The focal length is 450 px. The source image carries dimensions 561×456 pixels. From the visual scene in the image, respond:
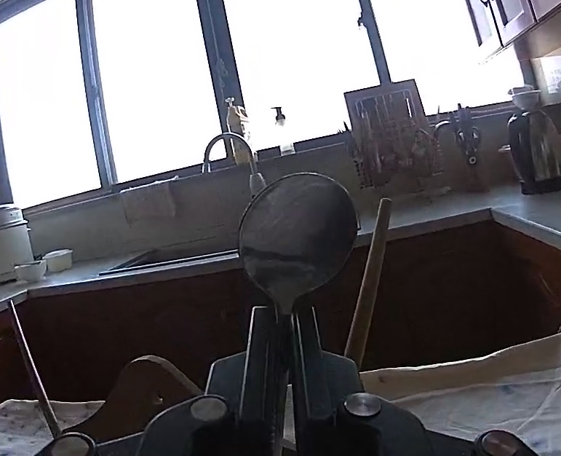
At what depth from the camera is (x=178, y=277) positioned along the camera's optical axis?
121.7cm

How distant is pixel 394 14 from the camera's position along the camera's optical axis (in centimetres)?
173.5

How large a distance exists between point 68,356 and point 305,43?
5.060ft

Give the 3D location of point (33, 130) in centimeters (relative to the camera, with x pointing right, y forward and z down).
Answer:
(-129.9, 205.4, -49.9)

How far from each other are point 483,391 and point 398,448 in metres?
0.367

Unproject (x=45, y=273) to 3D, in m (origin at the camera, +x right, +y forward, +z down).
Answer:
(-0.912, 1.569, 0.187)

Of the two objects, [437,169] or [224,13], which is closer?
[437,169]

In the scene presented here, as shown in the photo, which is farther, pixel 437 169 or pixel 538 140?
pixel 437 169

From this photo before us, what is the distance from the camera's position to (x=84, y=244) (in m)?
1.867

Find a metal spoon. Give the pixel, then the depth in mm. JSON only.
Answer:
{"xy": [298, 231], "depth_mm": 116}

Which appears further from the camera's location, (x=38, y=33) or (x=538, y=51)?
(x=38, y=33)

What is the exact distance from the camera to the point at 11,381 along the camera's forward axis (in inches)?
44.84

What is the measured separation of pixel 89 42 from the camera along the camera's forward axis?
1.941m

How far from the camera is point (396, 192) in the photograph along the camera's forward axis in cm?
149.0

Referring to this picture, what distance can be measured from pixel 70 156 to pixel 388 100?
1.538 metres

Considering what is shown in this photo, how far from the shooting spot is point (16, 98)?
2.046 metres

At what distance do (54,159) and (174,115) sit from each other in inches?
27.50

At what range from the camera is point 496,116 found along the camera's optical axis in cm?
148.0
